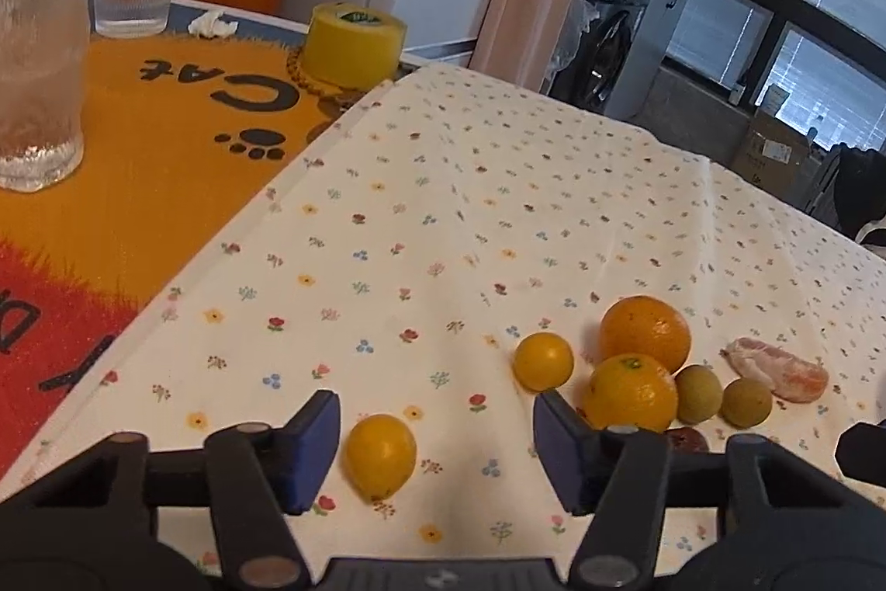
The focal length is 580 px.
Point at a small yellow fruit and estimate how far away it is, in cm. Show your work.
Location: (379, 455)
Edge pixels: (350, 484), (408, 425)
Apparent size = √((408 − 350)² + (484 − 425)²) = 83 px
Physical size ≈ 2.8 cm
Distance from the camera = focal length × physical size ÷ apparent size = 580 × 2.8 ÷ 83 = 19.6 cm
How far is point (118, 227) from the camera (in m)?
0.252
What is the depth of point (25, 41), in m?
0.207
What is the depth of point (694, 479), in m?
0.091
